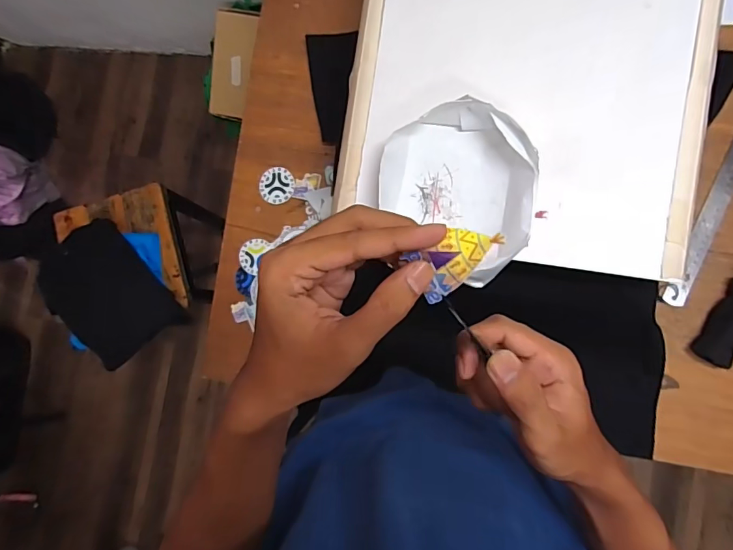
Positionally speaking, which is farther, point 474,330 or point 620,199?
point 620,199

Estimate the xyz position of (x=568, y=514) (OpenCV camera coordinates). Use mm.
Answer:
(163, 194, 369)

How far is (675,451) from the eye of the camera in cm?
64.1

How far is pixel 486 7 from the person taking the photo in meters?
0.537

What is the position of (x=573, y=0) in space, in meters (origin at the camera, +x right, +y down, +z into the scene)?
(0.238, -0.317, 0.526)

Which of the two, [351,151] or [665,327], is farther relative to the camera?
[665,327]

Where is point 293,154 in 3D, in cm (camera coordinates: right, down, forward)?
(-11.7, -19.2, 71.5)

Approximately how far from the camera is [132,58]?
1.632 m

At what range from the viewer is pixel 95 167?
1.629m

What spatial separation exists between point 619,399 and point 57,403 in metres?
1.734

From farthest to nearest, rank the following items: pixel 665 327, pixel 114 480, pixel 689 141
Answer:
pixel 114 480
pixel 665 327
pixel 689 141

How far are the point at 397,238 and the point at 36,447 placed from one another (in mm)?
1854

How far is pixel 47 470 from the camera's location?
5.081 feet

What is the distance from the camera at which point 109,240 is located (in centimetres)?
100.1

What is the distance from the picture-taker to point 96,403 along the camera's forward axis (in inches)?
61.67

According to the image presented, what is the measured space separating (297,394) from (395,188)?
0.329m

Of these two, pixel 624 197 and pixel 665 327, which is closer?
pixel 624 197

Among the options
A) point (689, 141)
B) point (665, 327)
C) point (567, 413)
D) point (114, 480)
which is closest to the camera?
point (567, 413)

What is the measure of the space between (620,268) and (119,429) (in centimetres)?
166.5

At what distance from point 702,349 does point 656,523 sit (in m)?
0.429

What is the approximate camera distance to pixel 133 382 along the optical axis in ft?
5.079

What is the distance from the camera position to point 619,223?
0.507m

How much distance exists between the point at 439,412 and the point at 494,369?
7.64 inches
